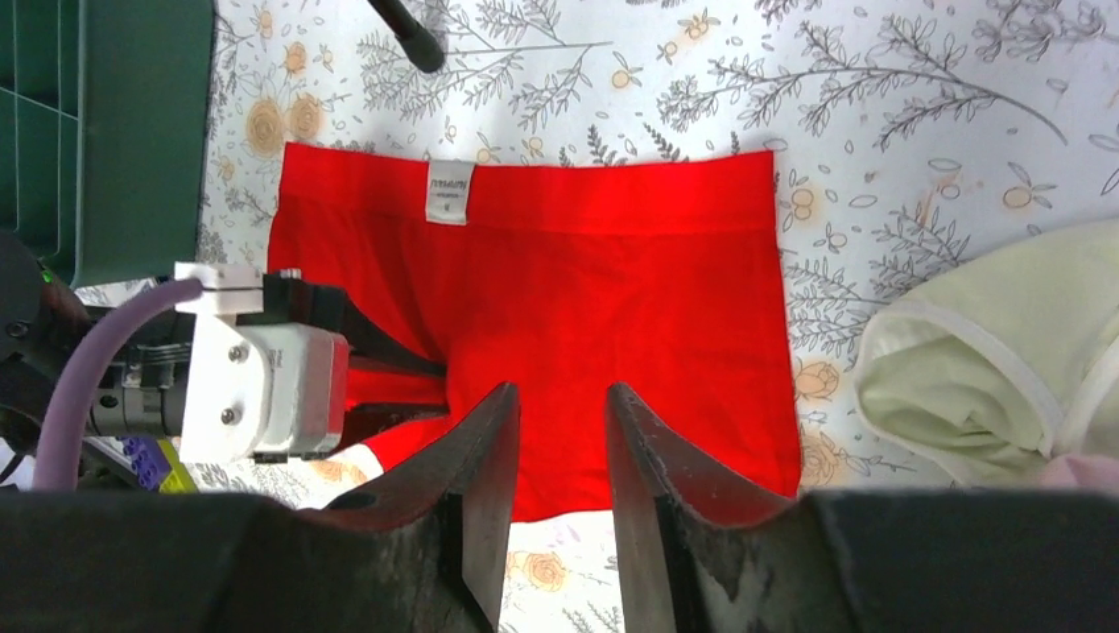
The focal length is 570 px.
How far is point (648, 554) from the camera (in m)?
0.07
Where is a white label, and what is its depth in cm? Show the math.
Position in the image: (449, 172)
Edges: (446, 223), (451, 161)
Size in the image = √((451 − 446)² + (223 − 161)²) = 62 px
True size ≈ 3.6 cm
Distance from the camera = focal length × true size ÷ size in the image = 570 × 3.6 ÷ 62 = 33.1 cm
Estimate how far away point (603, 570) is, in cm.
33.0
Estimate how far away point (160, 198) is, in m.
0.41
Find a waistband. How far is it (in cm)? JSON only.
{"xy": [705, 197], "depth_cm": 27.3}
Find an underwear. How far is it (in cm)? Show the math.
Position in the image: (599, 282)
Edges: (531, 520), (537, 167)
Size in the image = √((537 − 531)² + (520 − 167)²) = 353 px
True size ≈ 20.5 cm
Distance from the camera = focal length × true size ÷ size in the image = 570 × 20.5 ÷ 353 = 33.1 cm
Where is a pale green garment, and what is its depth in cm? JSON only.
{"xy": [989, 352], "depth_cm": 21.6}
